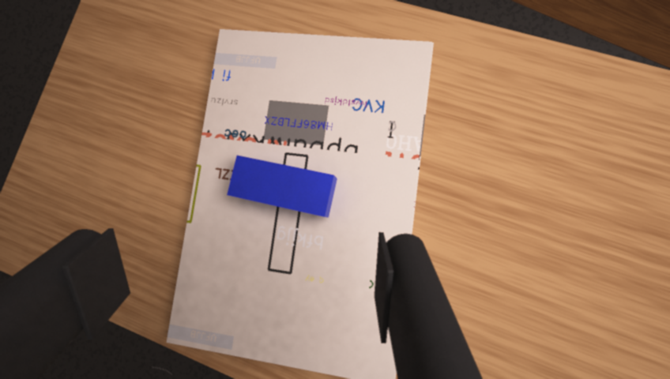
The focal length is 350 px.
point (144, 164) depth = 23.6cm
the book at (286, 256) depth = 20.6cm
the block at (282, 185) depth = 19.5cm
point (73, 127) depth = 24.6cm
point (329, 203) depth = 19.8cm
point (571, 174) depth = 20.1cm
